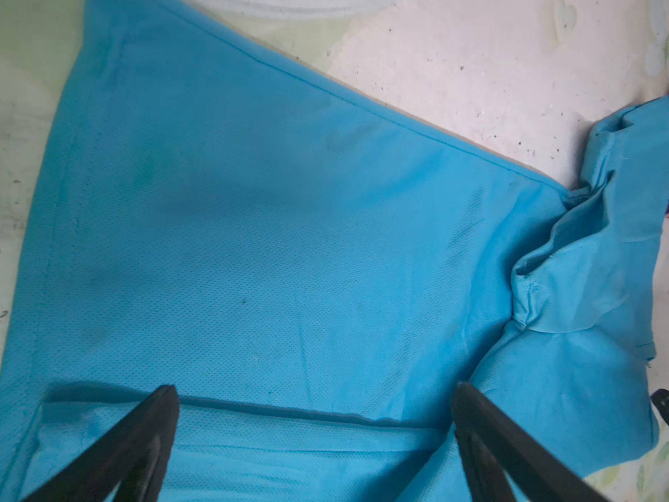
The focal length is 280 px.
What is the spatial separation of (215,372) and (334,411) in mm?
78

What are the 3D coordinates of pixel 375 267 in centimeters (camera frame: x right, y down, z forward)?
(2.5, 0.9, 18.0)

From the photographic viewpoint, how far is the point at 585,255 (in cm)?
26.5

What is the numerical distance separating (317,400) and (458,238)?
139 millimetres

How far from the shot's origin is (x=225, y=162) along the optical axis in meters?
0.136

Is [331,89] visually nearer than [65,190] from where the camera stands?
No

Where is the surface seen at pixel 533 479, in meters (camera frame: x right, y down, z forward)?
(0.045, 0.048, 0.069)

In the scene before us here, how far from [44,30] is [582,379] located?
0.445 meters

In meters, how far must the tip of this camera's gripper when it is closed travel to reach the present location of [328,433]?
0.094

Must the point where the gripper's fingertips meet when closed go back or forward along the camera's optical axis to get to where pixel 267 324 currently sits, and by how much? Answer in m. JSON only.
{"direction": "forward", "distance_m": 0.059}

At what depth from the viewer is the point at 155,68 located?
0.390 ft

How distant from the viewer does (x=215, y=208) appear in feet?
0.447

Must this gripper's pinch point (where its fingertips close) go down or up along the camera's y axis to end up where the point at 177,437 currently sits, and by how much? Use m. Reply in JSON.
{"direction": "down", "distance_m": 0.038}

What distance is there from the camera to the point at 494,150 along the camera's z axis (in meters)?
0.223

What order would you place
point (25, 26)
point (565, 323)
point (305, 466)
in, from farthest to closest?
point (565, 323) → point (305, 466) → point (25, 26)

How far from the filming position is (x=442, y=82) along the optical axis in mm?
194

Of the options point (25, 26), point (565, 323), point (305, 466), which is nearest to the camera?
point (25, 26)

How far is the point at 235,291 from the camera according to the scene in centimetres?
14.5

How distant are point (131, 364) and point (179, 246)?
57 mm

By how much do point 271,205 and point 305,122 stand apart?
46 mm

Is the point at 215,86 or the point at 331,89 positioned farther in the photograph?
the point at 331,89

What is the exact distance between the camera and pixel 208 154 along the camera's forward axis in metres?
0.132

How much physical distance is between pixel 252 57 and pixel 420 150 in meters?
0.112

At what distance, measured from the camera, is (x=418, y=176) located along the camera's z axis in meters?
0.187

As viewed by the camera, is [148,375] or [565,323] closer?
[148,375]

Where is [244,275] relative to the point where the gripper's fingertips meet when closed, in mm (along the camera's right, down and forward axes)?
(-41, -36, 51)

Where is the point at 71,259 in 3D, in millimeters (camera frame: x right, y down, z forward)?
(-114, 3, 114)
